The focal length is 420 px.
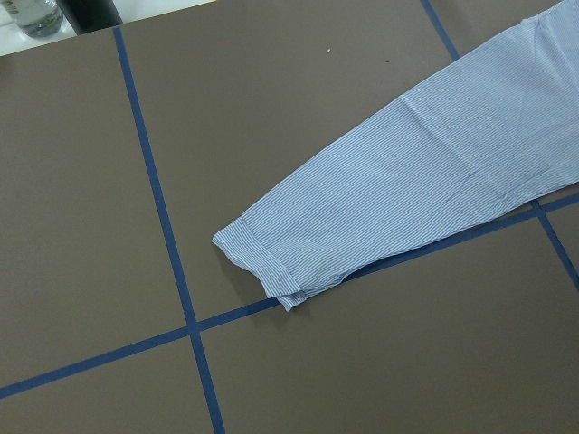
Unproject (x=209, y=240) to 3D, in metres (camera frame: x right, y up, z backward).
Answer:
(-0.087, -0.023, -0.456)

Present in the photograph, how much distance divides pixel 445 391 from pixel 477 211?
0.640 ft

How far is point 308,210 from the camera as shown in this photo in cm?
46.5

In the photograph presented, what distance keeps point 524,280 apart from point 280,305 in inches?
10.27

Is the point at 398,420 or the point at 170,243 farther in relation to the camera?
the point at 170,243

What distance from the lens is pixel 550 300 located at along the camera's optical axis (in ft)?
1.45

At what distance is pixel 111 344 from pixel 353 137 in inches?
13.54

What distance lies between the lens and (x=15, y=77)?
515 millimetres

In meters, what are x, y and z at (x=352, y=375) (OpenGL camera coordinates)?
(0.062, -0.154, -0.416)

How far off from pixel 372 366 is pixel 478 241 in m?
0.18

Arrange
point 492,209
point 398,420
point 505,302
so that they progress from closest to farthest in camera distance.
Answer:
point 398,420, point 505,302, point 492,209

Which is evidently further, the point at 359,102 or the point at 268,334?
the point at 359,102

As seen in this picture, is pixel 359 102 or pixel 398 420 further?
pixel 359 102

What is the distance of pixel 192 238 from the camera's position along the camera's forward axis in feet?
1.50

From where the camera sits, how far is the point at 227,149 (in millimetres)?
489

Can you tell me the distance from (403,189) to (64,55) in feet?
1.47

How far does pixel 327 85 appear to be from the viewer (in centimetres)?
51.9

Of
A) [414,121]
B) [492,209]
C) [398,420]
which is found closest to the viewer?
[398,420]

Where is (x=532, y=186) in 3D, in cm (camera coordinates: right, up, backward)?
(27.7, 3.7, -47.9)

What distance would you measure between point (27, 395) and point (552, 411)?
20.08 inches

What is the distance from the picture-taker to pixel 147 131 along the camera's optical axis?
0.49m

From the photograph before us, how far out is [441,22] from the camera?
1.808 ft

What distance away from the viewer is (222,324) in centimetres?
42.9
